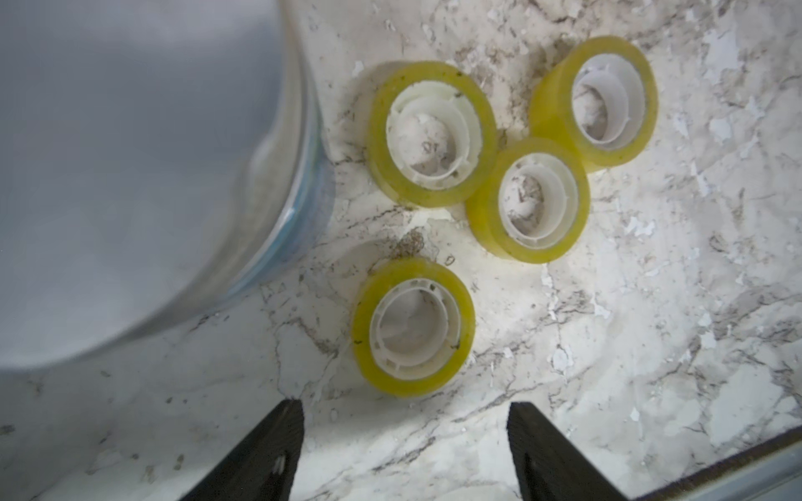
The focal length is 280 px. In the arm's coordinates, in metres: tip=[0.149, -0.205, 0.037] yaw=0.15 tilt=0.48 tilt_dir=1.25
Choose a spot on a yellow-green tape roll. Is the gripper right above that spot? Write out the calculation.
Yellow-green tape roll: at (413, 326)
Where the gripper would land: (398, 396)
Offset right in the image: about 0.010 m
Offset up in the image: about 0.020 m
Image right, in the arm's axes = (cos(yaw), sin(yaw)) = (cos(0.15), sin(0.15)) = (0.989, 0.149)
Image up, in the arm's axes = (-sin(yaw), cos(yaw)) = (-0.149, 0.989)
Move = offset right * image right + offset up * image up = 0.010 * (0.989, 0.149) + 0.020 * (-0.149, 0.989) = (0.007, 0.021) m
New position = tip + move = (0.149, -0.205) + (0.007, 0.021) = (0.156, -0.184) m
Distance to move = sqrt(0.007^2 + 0.021^2) = 0.022 m
Lined up (within 0.02 m)? 0.022 >= 0.02, so no
